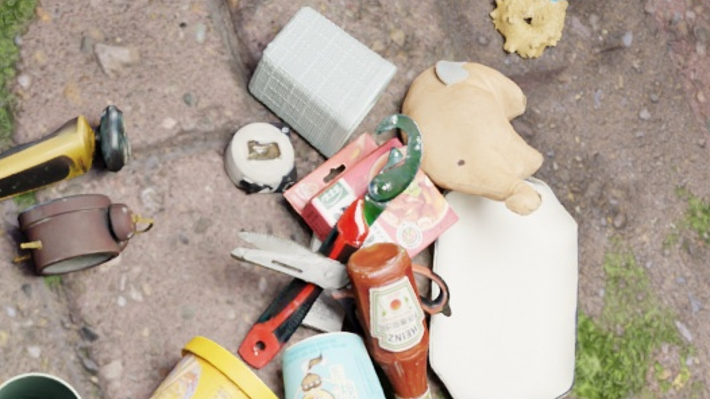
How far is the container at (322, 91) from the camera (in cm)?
121.8
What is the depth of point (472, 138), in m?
1.190
